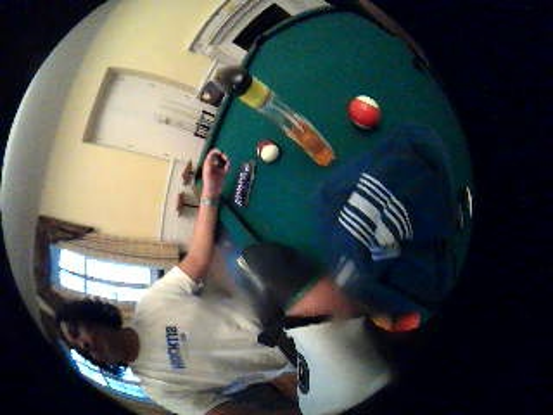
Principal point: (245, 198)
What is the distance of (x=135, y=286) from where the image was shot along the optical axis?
6.028ft

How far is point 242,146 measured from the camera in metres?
0.513

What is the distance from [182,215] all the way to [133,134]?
6.159 feet

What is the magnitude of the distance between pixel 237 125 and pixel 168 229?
248.1 cm

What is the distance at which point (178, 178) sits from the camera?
2.464 meters

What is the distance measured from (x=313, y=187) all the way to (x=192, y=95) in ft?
10.367

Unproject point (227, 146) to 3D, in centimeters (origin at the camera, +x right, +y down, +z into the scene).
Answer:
(-8.9, -26.0, 63.5)

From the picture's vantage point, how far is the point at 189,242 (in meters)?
2.610

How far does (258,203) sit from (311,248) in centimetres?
19.5

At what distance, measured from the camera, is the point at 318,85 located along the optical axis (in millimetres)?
254

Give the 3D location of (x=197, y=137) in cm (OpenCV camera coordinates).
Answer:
(-98.2, -127.0, 254.0)

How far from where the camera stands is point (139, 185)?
6.624 feet

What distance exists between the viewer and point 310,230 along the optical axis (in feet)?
0.790

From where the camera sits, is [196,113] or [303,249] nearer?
[303,249]

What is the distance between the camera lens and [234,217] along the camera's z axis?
1.345 ft

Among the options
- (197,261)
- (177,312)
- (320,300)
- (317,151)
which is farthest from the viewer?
(197,261)

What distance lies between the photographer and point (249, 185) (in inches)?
16.75

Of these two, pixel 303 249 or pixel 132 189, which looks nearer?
pixel 303 249

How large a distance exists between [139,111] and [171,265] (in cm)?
293.7

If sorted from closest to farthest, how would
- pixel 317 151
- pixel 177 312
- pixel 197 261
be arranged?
pixel 317 151, pixel 177 312, pixel 197 261

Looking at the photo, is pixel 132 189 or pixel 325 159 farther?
pixel 132 189

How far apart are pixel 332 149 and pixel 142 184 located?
2753 millimetres

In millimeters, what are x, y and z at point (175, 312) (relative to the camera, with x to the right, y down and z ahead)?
(-218, 356, 301)
